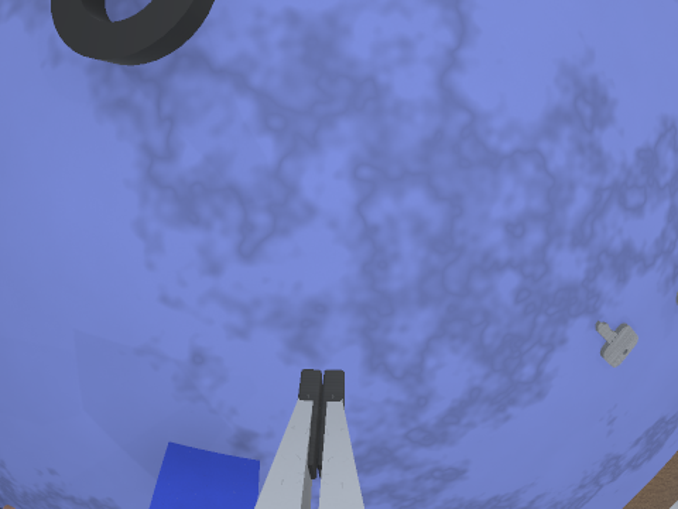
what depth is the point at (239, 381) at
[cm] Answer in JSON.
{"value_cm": 16.0}
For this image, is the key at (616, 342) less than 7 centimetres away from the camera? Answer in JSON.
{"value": false}
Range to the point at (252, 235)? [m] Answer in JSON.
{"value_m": 0.139}
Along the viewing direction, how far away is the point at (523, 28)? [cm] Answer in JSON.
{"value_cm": 11.9}
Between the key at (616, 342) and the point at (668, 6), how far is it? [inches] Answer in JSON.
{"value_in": 7.4}
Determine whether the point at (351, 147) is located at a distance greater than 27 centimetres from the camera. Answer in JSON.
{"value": false}
